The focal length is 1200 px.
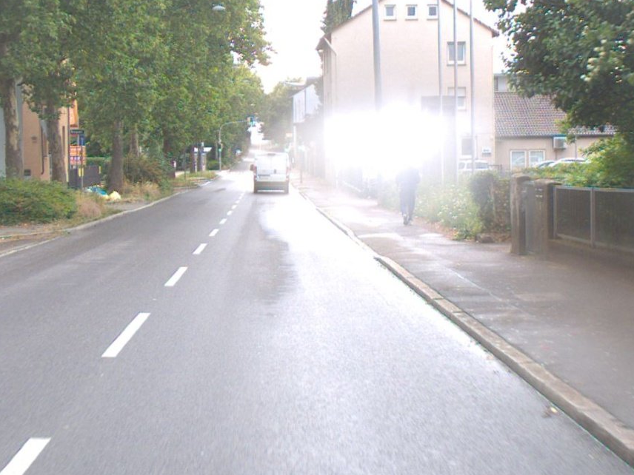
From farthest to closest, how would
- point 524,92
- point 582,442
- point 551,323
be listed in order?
point 524,92 > point 551,323 > point 582,442

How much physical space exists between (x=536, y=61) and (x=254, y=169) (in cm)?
5074

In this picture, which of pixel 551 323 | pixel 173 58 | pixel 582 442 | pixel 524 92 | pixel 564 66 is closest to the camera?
pixel 582 442

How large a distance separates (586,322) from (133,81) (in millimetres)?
37852

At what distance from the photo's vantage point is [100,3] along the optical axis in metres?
34.9

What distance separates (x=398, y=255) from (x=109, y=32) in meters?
18.6

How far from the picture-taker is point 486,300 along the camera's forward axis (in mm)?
13436

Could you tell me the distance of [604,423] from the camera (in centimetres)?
713

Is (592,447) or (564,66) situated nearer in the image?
(592,447)

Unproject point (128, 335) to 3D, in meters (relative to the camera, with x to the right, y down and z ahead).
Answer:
(-1.73, 0.85, 10.99)

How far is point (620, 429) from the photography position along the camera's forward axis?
7015 millimetres

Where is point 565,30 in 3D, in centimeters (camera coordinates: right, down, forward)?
(305, -242, 1463)

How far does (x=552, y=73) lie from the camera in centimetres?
1689

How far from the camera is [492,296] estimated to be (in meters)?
13.7

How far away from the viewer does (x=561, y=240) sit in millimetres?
18176

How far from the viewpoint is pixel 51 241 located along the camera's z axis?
81.7ft

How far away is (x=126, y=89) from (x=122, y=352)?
38.5 m

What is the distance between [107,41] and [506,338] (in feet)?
86.1

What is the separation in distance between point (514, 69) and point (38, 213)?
51.6ft

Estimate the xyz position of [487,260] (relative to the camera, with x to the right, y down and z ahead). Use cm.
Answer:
(272, 35, 1918)

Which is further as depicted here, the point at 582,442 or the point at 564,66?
the point at 564,66

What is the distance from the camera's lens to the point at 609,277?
1527cm

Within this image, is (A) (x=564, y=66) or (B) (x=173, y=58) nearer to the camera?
(A) (x=564, y=66)
